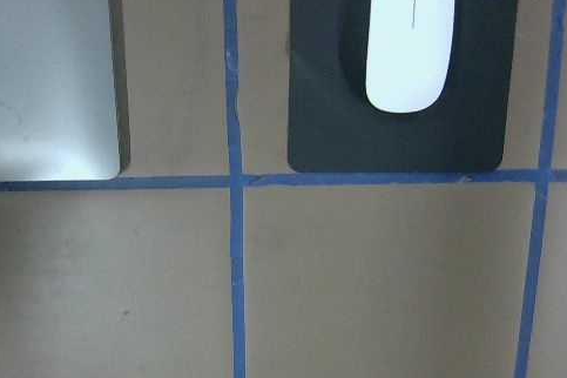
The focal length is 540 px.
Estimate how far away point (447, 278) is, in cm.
44.5
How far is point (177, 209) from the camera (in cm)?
43.3
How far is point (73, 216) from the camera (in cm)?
43.6
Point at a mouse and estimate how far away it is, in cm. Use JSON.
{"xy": [412, 0], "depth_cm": 37.4}
